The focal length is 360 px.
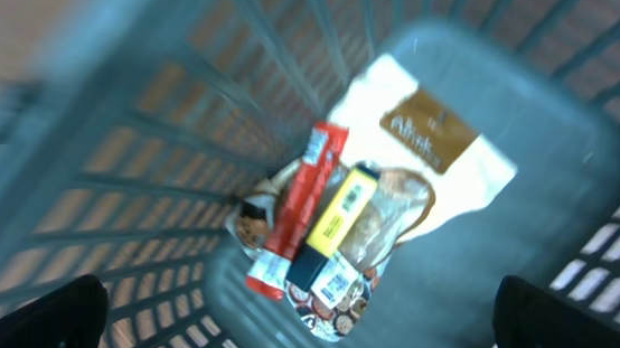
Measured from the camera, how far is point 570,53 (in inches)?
10.66

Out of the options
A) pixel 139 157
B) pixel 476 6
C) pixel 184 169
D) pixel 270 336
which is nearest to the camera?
pixel 139 157

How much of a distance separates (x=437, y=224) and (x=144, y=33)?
0.892 feet

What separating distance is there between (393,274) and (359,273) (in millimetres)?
41

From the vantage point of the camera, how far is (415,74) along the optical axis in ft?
1.11

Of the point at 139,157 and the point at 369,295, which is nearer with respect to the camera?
the point at 139,157

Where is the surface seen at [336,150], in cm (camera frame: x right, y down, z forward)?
(2.3, -2.1, 32.1)

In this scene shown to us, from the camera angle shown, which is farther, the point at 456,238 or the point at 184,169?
the point at 456,238

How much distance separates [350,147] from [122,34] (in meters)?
0.22

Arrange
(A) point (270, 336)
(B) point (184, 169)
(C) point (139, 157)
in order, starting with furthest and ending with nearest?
1. (A) point (270, 336)
2. (B) point (184, 169)
3. (C) point (139, 157)

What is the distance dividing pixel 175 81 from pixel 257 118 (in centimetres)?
8.8

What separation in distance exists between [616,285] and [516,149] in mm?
123

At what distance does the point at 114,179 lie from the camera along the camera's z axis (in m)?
0.18

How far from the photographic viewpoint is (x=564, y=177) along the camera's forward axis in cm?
30.9

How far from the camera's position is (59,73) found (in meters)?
0.12

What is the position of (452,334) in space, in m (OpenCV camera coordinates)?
(0.036, 0.040, 0.092)

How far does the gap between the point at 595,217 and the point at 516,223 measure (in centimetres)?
5.6

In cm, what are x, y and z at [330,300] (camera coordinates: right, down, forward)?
(1.7, 10.5, 30.4)

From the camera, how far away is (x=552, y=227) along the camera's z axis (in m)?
0.31

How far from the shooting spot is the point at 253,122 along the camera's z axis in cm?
24.8

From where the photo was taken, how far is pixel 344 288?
0.990 ft

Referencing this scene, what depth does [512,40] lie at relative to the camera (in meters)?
0.30

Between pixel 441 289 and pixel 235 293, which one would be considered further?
pixel 235 293
